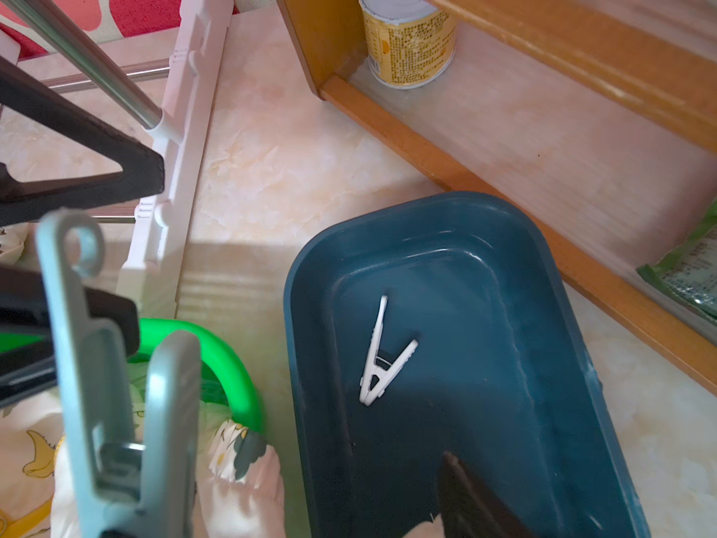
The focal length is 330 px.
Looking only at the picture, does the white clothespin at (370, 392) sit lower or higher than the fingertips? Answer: Higher
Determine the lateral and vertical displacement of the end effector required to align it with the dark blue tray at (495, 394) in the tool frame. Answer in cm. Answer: Right 13.0 cm; down 8.3 cm
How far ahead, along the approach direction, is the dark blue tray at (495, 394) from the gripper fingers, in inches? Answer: Approximately 4.7 in
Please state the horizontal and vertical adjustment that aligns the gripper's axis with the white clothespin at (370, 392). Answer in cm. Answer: Right 4.4 cm; down 9.5 cm
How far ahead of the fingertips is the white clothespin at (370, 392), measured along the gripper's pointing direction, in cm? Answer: Approximately 13.3 cm
